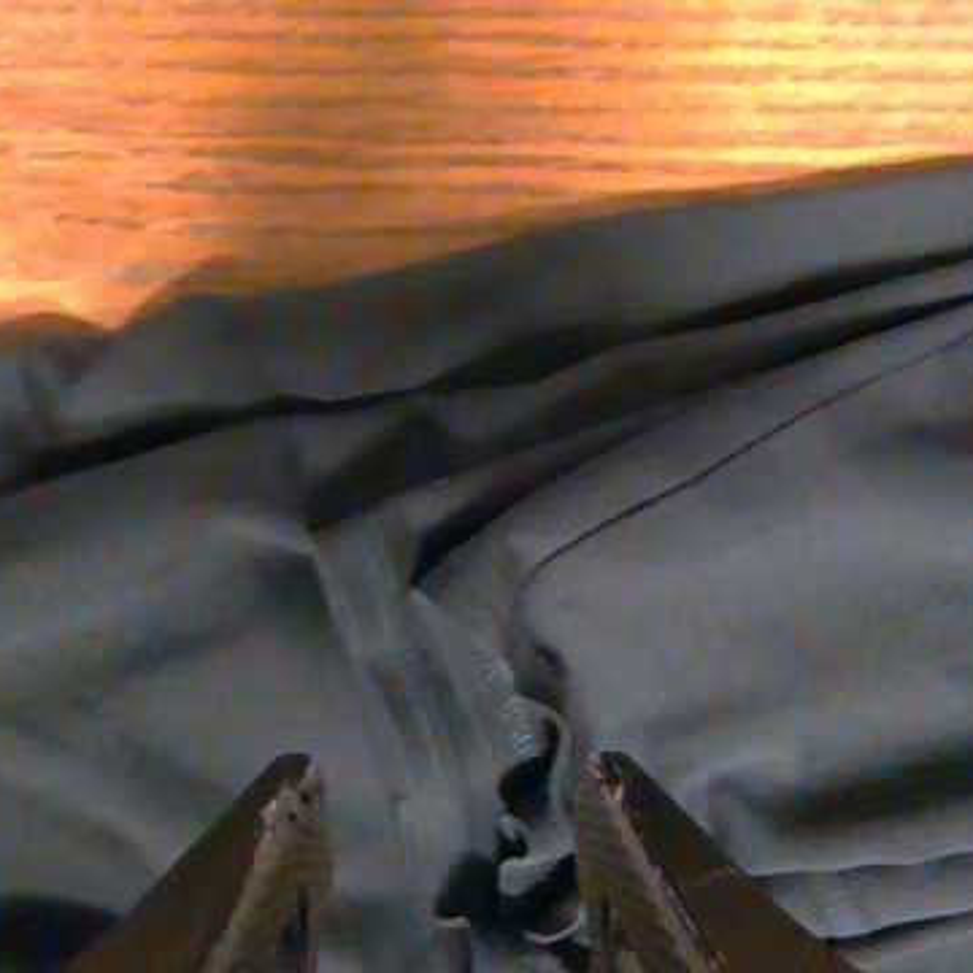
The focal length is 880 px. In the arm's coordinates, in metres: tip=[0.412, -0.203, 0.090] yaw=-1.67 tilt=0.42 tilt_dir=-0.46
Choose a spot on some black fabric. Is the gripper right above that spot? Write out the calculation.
Black fabric: at (782, 490)
Going straight down, the gripper lands at: (384, 626)
Offset right in the image ~ 0.084 m
Offset up in the image ~ 0.028 m
Image right, in the arm's axes = (cos(yaw), sin(yaw)) = (cos(-1.67), sin(-1.67)) = (-0.099, -0.995)
Image up, in the arm's axes = (-sin(yaw), cos(yaw)) = (0.995, -0.099)
Move = offset right * image right + offset up * image up = 0.084 * (-0.099, -0.995) + 0.028 * (0.995, -0.099) = (0.020, -0.086) m
Target = tip + move = (0.412, -0.203) + (0.020, -0.086) = (0.432, -0.289) m
Distance to move = sqrt(0.020**2 + (-0.086)**2) = 0.088 m
Lined up (within 0.02 m)? 0.088 >= 0.02, so no
